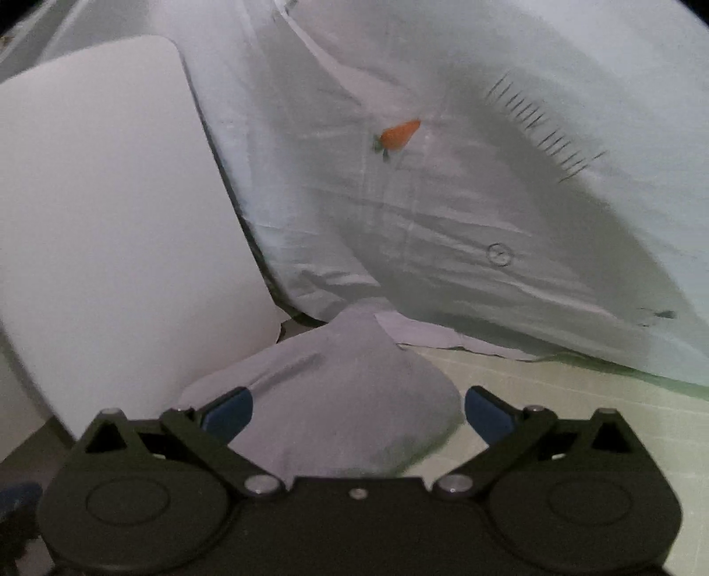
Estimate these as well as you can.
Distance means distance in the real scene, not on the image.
- How far is the point at 593,210 away from the point at 517,69?
- About 14.8 centimetres.
- Compared with the point at 517,69, is the point at 228,482 closer to the camera?
- Yes.
- What depth does the camera see the point at 456,546 at?
- About 4.1 centimetres.
- How far off is the point at 504,177 from whoever took this picture?
- About 29.5 centimetres.
- Farther one, the point at 593,210 or the point at 404,148?
- The point at 404,148.
- Tell me the distance between the camera and the point at 488,89.
- About 24.8 centimetres.
- Distance between the point at 404,148 and the point at 456,546 please
- About 38.1 centimetres.
